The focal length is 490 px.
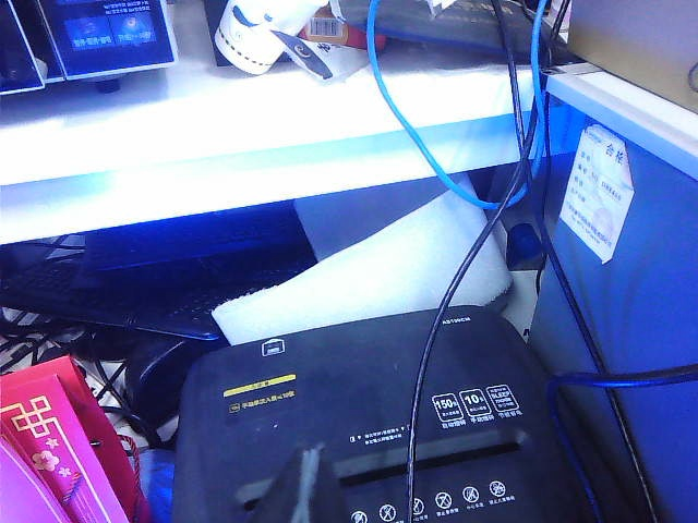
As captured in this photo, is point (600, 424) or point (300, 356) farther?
point (300, 356)

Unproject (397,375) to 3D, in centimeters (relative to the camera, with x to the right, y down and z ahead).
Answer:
(3.9, 10.6, 45.5)

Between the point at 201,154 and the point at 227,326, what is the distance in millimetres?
200

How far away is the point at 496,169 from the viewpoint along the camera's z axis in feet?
1.453

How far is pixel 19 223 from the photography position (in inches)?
15.47

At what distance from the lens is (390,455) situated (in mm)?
394

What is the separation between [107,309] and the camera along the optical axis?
21.79 inches

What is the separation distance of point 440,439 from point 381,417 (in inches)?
2.05

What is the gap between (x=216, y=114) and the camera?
36.9cm

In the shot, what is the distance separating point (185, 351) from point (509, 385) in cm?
32.6

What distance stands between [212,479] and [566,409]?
0.958 feet

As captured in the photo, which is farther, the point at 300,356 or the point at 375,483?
the point at 300,356

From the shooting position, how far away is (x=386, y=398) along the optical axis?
1.430 feet

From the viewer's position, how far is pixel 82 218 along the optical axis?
402 millimetres

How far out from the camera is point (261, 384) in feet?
1.482

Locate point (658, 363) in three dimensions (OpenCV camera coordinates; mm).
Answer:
(194, 67, 320)
